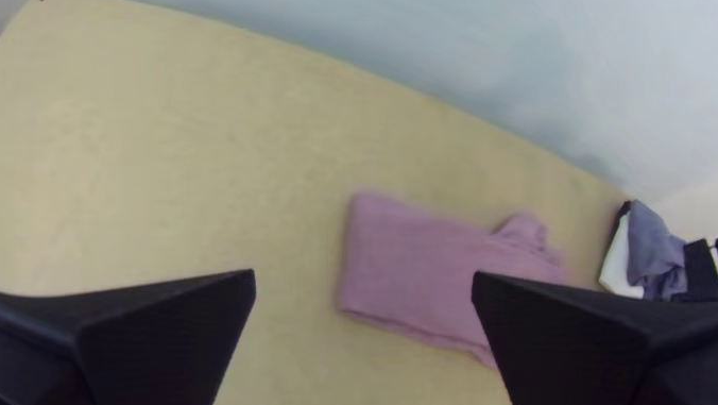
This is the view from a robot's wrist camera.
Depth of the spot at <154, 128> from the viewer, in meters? 0.310m
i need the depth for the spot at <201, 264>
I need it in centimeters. 29.0cm
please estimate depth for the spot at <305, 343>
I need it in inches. 12.0in
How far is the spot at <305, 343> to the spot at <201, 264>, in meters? 0.114m
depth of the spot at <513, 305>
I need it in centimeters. 8.4cm
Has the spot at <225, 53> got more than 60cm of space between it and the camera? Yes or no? No
